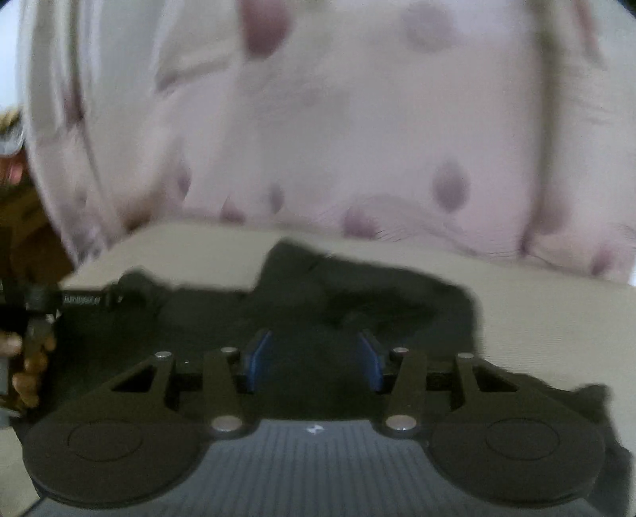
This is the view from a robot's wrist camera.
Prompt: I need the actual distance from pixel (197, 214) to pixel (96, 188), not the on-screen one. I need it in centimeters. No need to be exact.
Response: Approximately 30 cm.

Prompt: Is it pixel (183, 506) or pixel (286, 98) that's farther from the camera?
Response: Pixel (286, 98).

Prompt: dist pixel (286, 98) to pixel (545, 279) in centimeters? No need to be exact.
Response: Approximately 45 cm.

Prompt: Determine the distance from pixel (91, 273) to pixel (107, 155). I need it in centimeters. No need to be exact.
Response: Approximately 26 cm.

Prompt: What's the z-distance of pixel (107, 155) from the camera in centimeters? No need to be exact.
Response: Approximately 51 cm.

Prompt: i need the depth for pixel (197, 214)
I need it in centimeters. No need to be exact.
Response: Approximately 62 cm.

